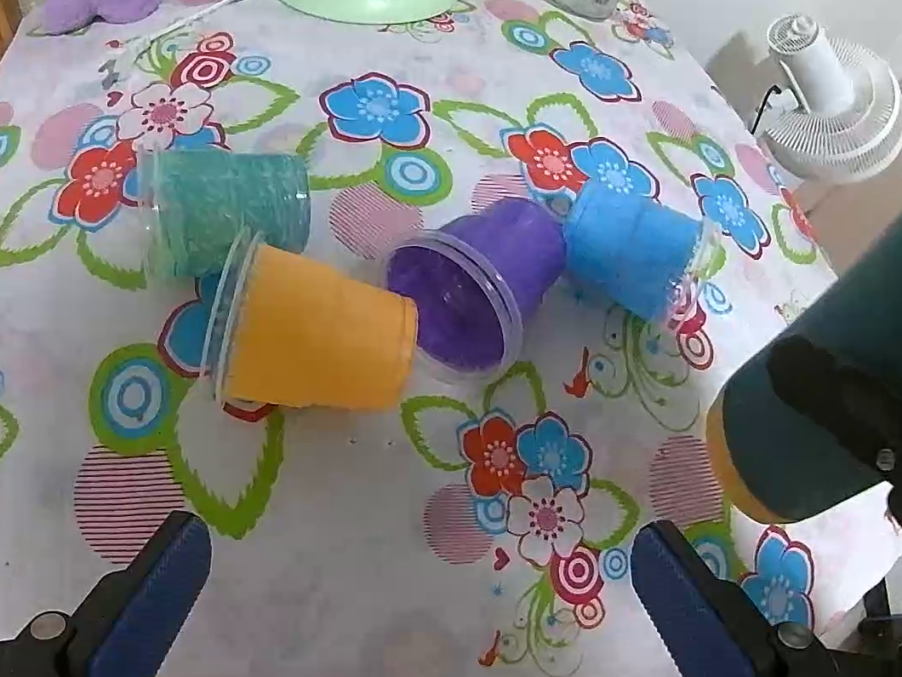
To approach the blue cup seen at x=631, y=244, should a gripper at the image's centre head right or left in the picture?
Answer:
right
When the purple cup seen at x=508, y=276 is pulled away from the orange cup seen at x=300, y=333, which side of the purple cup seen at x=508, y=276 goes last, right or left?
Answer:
left
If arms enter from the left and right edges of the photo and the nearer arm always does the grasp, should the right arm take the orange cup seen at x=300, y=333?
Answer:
no
